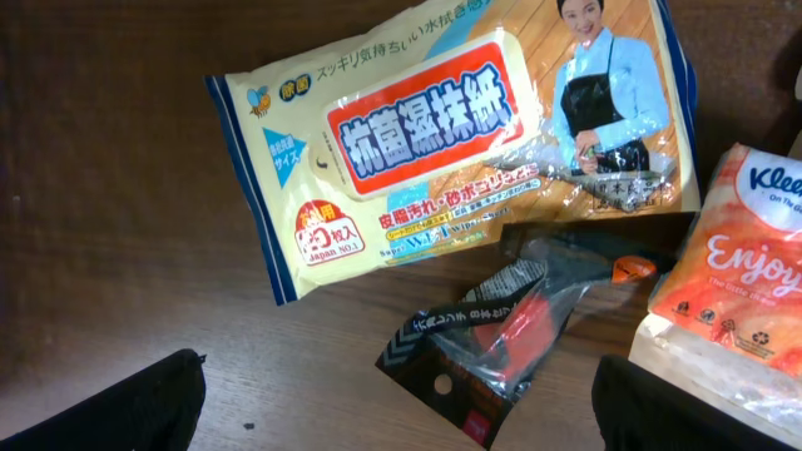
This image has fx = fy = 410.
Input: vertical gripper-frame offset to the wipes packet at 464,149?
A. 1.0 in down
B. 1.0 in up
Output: B
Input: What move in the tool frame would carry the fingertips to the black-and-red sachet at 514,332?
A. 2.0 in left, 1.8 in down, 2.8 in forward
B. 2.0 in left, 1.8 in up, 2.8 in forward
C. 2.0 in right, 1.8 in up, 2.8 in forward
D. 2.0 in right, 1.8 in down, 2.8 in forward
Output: D
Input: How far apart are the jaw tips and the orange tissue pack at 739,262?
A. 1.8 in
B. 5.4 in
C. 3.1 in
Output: B
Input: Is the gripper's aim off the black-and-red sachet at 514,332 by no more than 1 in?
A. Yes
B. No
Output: B
